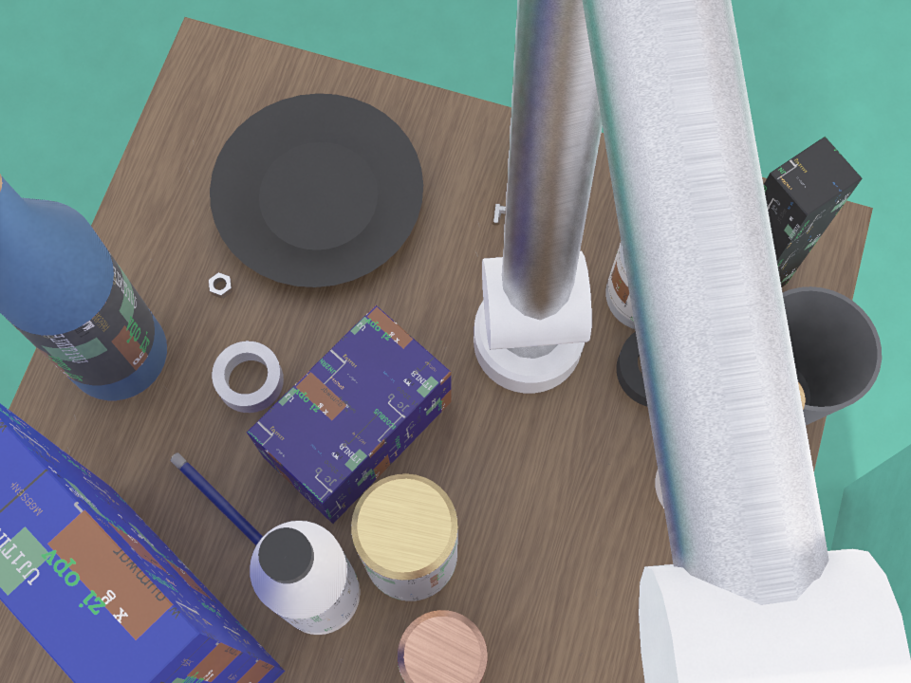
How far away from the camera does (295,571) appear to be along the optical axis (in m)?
0.672

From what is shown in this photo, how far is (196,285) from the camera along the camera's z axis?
923 millimetres

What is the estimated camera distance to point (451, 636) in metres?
0.708

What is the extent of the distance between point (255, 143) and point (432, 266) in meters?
0.171

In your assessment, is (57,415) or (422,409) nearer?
(422,409)

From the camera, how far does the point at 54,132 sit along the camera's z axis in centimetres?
186.7

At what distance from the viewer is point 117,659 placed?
54.8 cm

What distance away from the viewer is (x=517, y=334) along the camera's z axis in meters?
0.800

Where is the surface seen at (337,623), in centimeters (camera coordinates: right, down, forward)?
(-8.0, 19.1, 81.4)

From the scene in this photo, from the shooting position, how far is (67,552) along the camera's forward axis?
1.849 ft

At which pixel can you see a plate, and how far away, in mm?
(316,190), 944 mm

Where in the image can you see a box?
(353,414)

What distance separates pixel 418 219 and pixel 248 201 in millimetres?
134

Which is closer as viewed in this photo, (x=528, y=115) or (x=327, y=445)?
(x=528, y=115)

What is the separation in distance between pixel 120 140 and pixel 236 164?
100.0 centimetres

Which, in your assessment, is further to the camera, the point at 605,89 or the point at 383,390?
the point at 383,390

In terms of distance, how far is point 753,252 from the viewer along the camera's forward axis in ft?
1.211

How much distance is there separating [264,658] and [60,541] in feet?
0.757

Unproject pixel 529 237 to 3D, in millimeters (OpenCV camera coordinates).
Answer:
(43, -60, 699)
